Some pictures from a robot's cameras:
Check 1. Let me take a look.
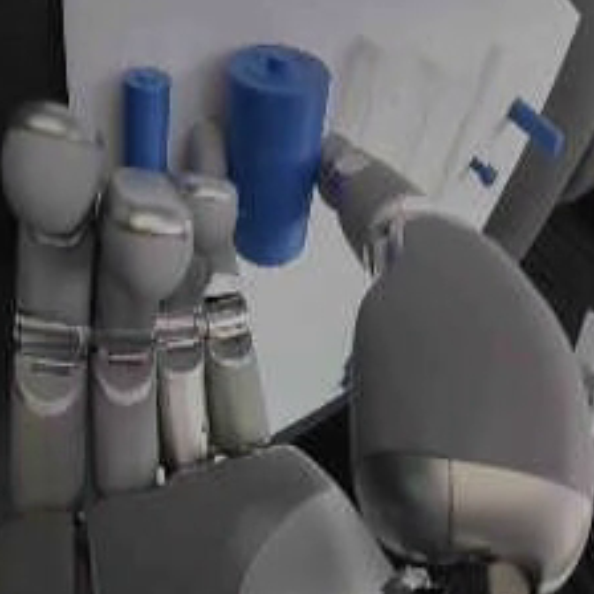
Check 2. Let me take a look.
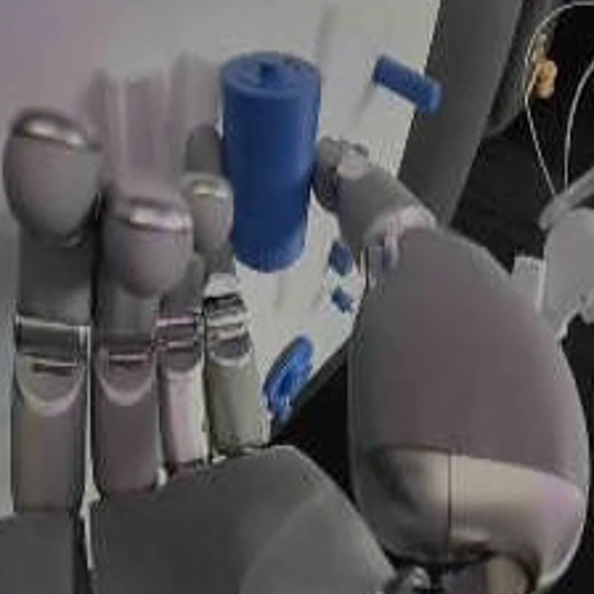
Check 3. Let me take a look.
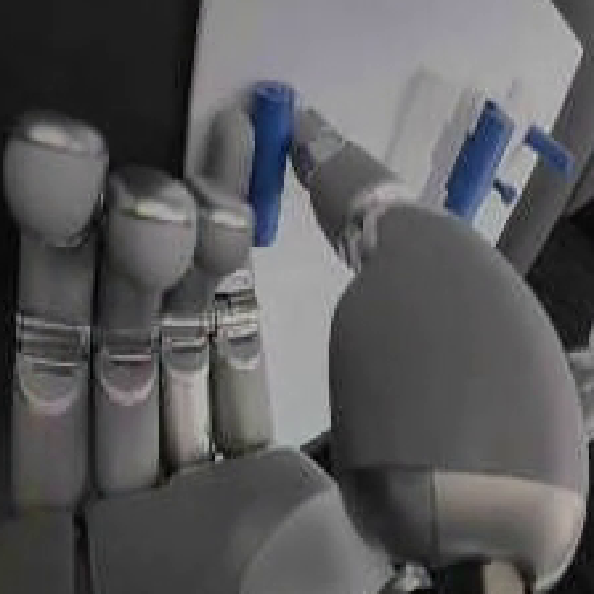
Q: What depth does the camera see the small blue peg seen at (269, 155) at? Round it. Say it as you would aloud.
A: twelve centimetres
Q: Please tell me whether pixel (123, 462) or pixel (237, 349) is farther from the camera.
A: pixel (237, 349)
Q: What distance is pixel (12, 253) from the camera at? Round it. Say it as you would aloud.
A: ten centimetres
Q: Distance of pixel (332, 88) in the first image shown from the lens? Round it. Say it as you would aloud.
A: fourteen centimetres
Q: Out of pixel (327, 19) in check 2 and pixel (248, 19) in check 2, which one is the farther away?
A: pixel (327, 19) in check 2
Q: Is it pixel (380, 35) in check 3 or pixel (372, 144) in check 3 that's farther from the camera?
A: pixel (372, 144) in check 3
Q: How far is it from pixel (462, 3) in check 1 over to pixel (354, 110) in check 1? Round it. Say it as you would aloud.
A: eight centimetres
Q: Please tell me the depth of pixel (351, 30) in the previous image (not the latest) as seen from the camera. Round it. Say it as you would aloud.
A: seventeen centimetres
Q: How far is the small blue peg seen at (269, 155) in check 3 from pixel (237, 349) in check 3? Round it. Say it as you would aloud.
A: five centimetres
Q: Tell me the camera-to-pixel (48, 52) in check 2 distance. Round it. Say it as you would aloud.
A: eight centimetres
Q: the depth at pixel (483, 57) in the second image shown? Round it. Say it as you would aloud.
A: forty-two centimetres
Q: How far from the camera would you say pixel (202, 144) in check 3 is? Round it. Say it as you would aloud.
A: eleven centimetres
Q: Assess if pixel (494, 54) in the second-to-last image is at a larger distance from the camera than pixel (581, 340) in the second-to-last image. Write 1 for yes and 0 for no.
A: 0
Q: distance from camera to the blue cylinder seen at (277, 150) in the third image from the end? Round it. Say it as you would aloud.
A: ten centimetres
